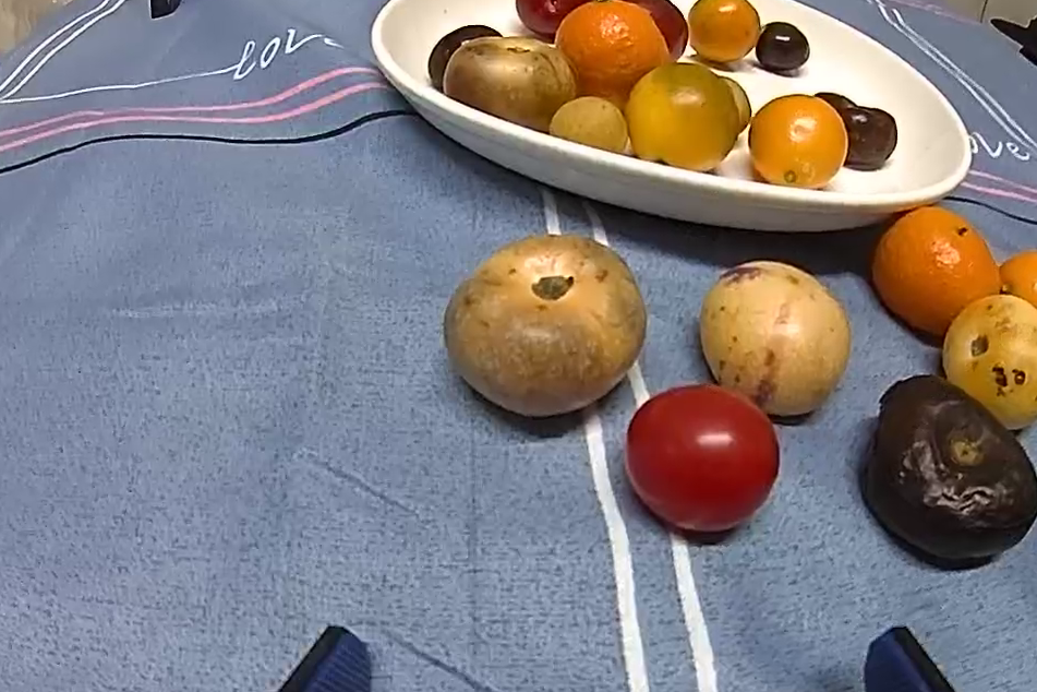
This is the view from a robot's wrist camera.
**Question:** A vertical line starts at the photo's centre and slides sideways. To cross the red tomato located at 699,457 before reaching a side edge, which way should it slide, left or right?
**Answer:** right

**Question:** Which would survive longer if the image were gradually cropped from the right: the red tomato located at 699,457 or the dark wrinkled fruit located at 952,467?
**Answer:** the red tomato

